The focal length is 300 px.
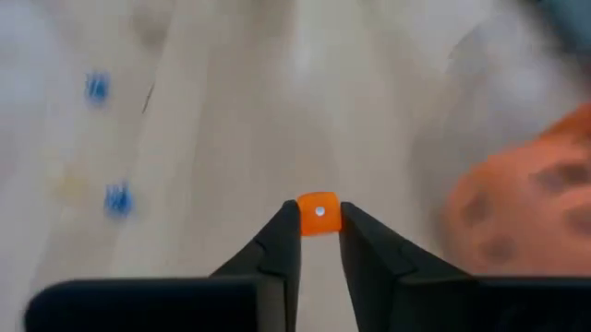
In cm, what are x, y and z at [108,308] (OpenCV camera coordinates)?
(-2.3, 1.7, 3.6)

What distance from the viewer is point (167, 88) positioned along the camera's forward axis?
0.950 ft

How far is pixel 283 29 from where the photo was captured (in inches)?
13.80

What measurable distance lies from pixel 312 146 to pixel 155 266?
6.15 inches

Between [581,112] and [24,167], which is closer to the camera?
[581,112]

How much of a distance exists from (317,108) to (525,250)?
0.197m

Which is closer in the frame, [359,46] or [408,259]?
[408,259]

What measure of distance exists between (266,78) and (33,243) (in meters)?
0.233

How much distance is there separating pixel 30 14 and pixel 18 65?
80 millimetres

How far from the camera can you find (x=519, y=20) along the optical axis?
404 mm

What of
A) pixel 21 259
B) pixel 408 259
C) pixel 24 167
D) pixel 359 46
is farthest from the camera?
pixel 359 46

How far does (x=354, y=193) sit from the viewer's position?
0.250m

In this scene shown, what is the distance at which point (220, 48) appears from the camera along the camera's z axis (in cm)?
32.5

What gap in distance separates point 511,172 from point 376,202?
0.321 feet

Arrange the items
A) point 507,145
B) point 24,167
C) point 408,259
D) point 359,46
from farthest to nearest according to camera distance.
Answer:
1. point 359,46
2. point 507,145
3. point 24,167
4. point 408,259

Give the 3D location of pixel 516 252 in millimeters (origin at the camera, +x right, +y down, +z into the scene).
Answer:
(125, 49, 167)

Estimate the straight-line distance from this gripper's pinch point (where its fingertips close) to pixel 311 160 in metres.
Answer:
0.155

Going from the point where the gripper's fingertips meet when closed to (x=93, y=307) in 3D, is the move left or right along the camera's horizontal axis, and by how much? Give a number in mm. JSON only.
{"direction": "left", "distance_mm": 35}

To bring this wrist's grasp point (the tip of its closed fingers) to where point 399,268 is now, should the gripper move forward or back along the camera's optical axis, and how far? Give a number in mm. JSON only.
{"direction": "back", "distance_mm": 48}

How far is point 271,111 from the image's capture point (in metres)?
0.287

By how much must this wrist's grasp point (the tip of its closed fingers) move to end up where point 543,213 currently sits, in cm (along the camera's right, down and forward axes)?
(12.4, 0.7, 5.0)

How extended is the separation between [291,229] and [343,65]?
28.4cm

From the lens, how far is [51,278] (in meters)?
0.197

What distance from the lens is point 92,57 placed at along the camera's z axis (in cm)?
30.1

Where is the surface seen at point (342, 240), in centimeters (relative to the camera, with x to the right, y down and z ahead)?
(1.6, 2.5, 9.9)

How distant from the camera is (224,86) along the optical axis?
0.298 meters

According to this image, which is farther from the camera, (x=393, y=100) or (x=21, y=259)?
(x=393, y=100)
